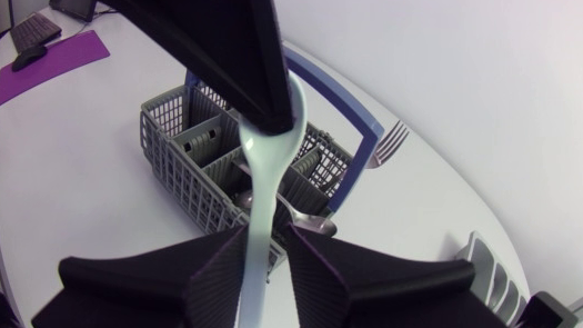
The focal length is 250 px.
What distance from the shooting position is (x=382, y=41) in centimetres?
60.9

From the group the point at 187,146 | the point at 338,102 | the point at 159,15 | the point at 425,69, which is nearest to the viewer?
the point at 159,15

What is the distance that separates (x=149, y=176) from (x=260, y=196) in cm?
28.4

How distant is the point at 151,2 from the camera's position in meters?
0.061

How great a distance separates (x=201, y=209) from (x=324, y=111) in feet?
1.282

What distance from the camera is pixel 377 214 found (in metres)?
0.406

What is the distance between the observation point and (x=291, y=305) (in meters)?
0.268

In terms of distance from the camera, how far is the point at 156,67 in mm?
482

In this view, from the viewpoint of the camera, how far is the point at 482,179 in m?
0.569

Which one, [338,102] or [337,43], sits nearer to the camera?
[338,102]

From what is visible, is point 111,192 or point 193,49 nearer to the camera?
point 193,49

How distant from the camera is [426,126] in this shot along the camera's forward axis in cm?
63.3

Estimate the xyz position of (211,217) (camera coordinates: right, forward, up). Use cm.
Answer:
(-7.8, 23.6, -5.3)

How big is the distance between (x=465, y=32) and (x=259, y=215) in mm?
663

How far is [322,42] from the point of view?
0.724 meters

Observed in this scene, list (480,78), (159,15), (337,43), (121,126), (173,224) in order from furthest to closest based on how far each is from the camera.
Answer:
(337,43) > (480,78) > (121,126) > (173,224) > (159,15)

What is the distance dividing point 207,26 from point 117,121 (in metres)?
0.391

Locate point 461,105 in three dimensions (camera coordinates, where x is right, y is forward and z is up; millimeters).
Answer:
(449, 542, 152)

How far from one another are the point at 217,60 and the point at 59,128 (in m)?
0.439

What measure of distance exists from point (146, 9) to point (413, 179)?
54.9 centimetres

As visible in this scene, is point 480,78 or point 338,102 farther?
point 480,78

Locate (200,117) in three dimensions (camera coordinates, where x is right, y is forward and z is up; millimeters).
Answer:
(-115, 304, 60)

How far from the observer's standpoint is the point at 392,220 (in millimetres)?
408
